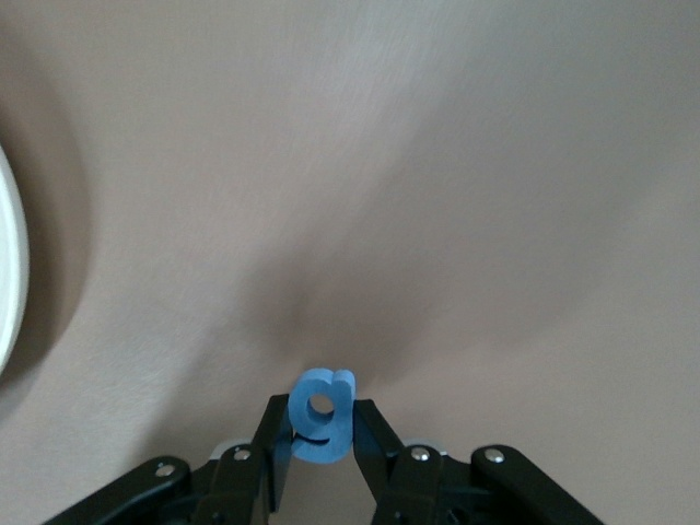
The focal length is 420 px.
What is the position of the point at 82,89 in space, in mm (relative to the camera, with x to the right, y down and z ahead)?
(-101, -65, 156)

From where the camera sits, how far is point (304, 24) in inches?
6.12

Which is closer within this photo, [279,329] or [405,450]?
[405,450]

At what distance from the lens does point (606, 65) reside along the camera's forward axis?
162 millimetres

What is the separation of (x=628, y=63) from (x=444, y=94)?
73 mm

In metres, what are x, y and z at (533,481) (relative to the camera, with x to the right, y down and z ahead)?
(0.043, 0.052, 0.100)

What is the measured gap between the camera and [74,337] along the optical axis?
0.567 ft

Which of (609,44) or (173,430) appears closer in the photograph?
(609,44)

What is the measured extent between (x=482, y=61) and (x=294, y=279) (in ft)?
0.366

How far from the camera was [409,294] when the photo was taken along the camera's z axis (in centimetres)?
17.5

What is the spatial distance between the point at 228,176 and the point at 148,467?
103 mm

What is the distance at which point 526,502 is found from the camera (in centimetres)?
9.3

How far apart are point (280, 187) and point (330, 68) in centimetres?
4.9

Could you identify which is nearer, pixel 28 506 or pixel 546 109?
pixel 546 109

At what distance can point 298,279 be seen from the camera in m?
0.172

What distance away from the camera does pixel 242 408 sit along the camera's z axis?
0.593 feet

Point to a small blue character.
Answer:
(322, 417)

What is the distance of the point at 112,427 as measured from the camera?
0.180 metres
